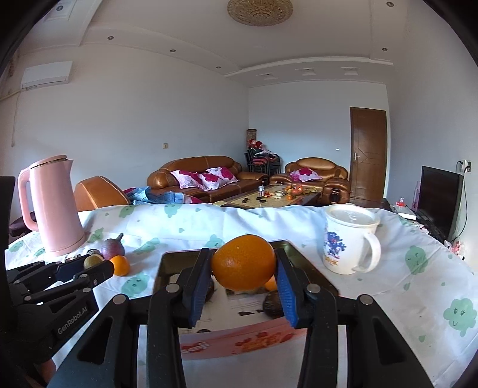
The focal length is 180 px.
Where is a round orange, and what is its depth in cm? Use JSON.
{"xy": [243, 261], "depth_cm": 10.0}
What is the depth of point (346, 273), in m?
0.253
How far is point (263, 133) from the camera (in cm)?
445.0
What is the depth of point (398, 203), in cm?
151.8
